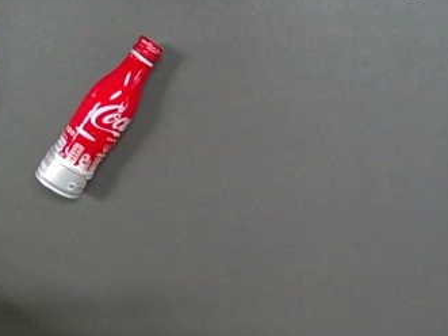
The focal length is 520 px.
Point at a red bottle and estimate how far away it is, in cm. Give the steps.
Location: (103, 115)
Opposite edges: (53, 190), (152, 43)
Size in pixels = √((152 − 53)² + (190 − 43)²) = 177 px
True size ≈ 18.9 cm
Depth = focal length × true size / size in pixels = 520 × 18.9 / 177 = 55.5 cm
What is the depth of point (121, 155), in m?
0.586
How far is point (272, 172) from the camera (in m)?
0.585
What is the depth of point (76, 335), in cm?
61.6
